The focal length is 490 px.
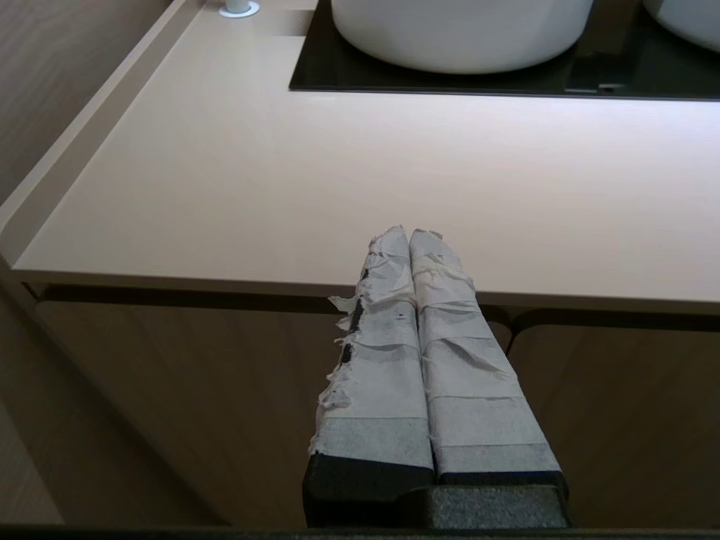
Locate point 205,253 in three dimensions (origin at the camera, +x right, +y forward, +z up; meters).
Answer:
(-0.117, 0.369, 0.013)

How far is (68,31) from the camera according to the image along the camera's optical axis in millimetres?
488

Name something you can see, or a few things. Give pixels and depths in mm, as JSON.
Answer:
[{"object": "cabinet", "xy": [224, 405], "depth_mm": 497}]

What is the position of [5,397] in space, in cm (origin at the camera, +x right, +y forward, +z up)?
(-31.7, 43.2, -11.5)

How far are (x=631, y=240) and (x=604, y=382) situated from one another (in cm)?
13.1

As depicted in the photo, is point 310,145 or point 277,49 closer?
point 310,145

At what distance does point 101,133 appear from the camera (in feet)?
1.518

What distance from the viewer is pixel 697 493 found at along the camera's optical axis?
2.021ft

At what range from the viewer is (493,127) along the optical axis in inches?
18.69

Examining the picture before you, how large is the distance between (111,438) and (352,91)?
0.498m

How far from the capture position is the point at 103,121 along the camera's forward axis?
18.34 inches

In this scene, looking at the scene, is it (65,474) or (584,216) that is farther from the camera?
(65,474)

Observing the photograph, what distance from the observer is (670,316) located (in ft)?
1.167

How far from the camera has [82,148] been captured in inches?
17.15

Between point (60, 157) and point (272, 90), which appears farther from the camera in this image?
point (272, 90)

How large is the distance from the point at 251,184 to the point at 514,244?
22.5 centimetres

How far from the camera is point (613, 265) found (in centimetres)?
35.8

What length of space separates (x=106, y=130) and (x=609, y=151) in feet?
1.573
